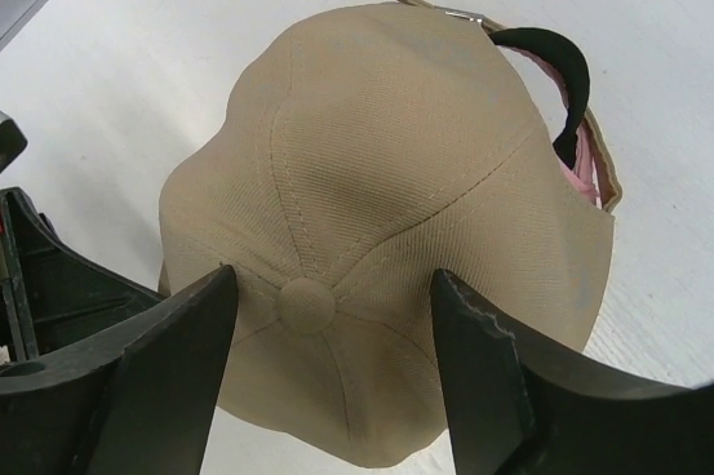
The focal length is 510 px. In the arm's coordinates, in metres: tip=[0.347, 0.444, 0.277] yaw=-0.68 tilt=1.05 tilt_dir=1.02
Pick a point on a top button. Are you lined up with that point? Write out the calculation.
Top button: at (307, 306)
Spot straight below the gripper: (332, 279)
Gap right in the picture: about -0.005 m
Gap up in the picture: about -0.008 m
Picture right, in the arm's axes = (cos(yaw), sin(yaw)) = (cos(-0.68), sin(-0.68)) = (0.778, -0.629)
Picture up, in the arm's axes = (-sin(yaw), cos(yaw)) = (0.629, 0.778)
Move = gap right * picture right + gap up * picture up = -0.005 * (0.778, -0.629) + (-0.008) * (0.629, 0.778) = (-0.009, -0.003) m
Target = tip + move = (0.347, 0.444) + (-0.009, -0.003) = (0.338, 0.441) m
Distance to move = sqrt((-0.009)^2 + (-0.003)^2) = 0.009 m
Lined up (within 0.02 m)? 0.009 < 0.02, so yes
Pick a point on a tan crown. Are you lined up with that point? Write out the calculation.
Tan crown: at (380, 164)
Spot straight below the gripper: (332, 279)
Gap right in the picture: about 0.017 m
Gap up in the picture: about 0.029 m
Picture right, in the arm's axes = (cos(yaw), sin(yaw)) = (cos(-0.68), sin(-0.68)) = (0.778, -0.629)
Picture up, in the arm's axes = (-sin(yaw), cos(yaw)) = (0.629, 0.778)
Move = gap right * picture right + gap up * picture up = 0.017 * (0.778, -0.629) + 0.029 * (0.629, 0.778) = (0.031, 0.012) m
Target = tip + move = (0.347, 0.444) + (0.031, 0.012) = (0.378, 0.456) m
Distance to move = sqrt(0.031^2 + 0.012^2) = 0.033 m
Lined up (within 0.02 m)? 0.033 >= 0.02, so no
